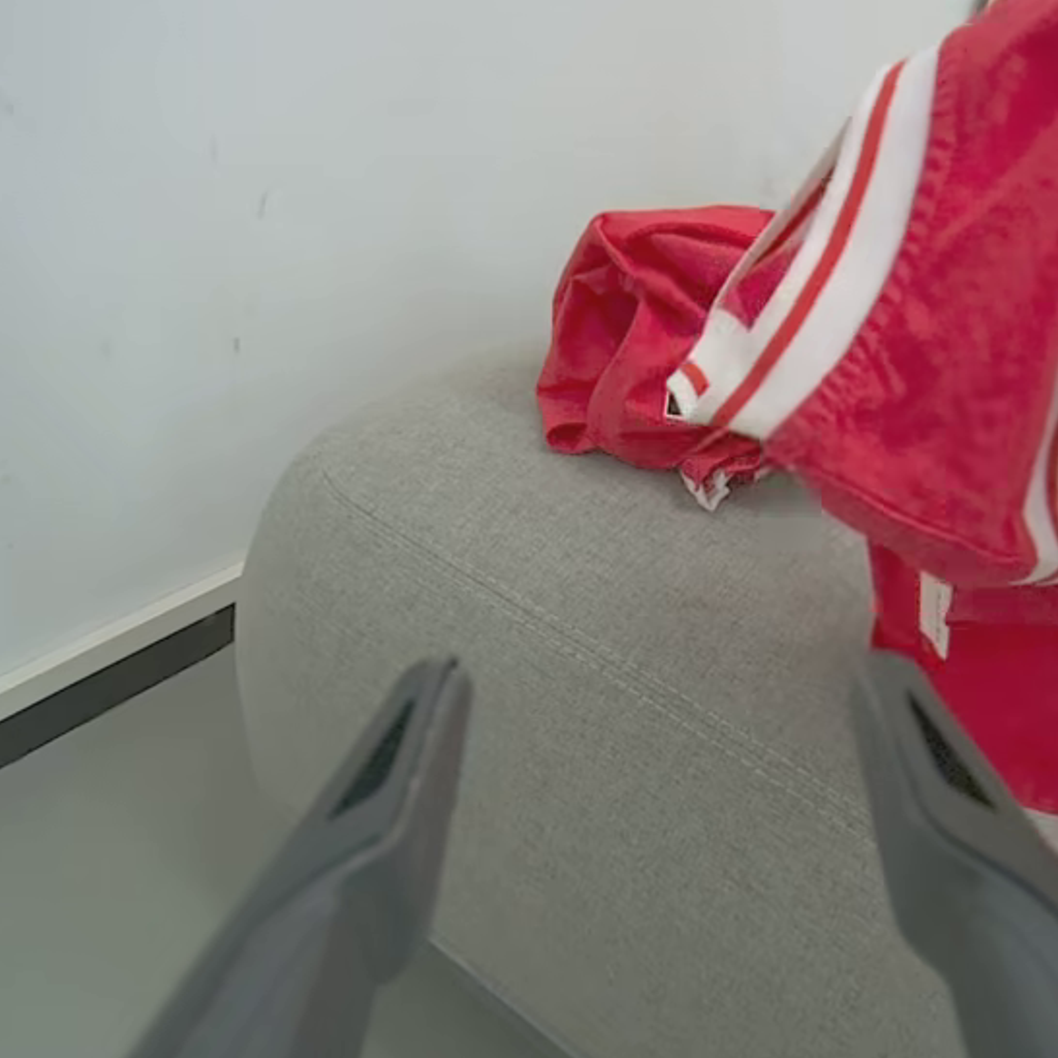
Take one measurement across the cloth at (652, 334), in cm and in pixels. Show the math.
Actual size ≈ 10.8 cm
Edge pixels: (649, 468), (655, 214)
Size in pixels = √((655 − 649)² + (468 − 214)²) = 254 px
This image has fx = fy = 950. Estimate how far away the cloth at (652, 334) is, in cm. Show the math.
Distance from the camera = focal length × actual size ÷ size in pixels = 950 × 10.8 ÷ 254 = 40.4 cm
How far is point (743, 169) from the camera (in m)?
1.102
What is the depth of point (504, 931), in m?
0.450
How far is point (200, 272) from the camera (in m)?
0.617
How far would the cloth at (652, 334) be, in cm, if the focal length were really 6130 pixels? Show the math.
Distance from the camera = focal length × actual size ÷ size in pixels = 6130 × 10.8 ÷ 254 = 260.6 cm
